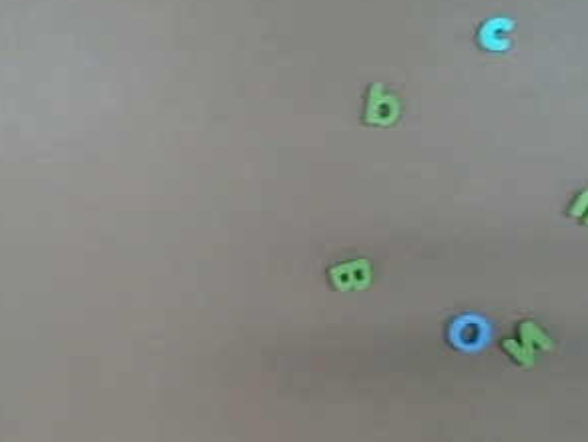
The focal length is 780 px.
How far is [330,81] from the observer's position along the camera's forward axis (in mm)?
645

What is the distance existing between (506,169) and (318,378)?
0.233 metres

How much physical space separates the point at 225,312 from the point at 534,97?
306 millimetres

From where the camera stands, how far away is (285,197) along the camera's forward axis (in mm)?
651

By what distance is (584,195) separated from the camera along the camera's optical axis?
26.62 inches

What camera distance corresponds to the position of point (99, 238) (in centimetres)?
63.5

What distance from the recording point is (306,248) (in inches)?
25.86

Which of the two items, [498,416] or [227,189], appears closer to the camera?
[227,189]

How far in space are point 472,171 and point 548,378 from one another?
19.1 cm

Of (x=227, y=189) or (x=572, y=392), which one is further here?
(x=572, y=392)

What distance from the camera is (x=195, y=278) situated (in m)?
0.648

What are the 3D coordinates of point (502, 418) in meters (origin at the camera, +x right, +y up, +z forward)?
(0.178, -0.172, 0.692)

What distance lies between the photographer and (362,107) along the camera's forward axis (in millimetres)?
650

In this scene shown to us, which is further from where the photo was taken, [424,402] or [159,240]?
[424,402]

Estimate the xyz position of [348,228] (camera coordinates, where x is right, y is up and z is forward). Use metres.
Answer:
(0.043, -0.007, 0.659)

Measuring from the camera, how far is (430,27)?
0.650m

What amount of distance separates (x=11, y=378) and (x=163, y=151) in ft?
0.771

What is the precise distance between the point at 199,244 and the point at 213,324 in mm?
70

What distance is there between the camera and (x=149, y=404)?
0.655 m

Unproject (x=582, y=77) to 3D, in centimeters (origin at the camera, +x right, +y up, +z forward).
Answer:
(22.9, 11.4, 66.9)

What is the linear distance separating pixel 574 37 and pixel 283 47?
0.233m
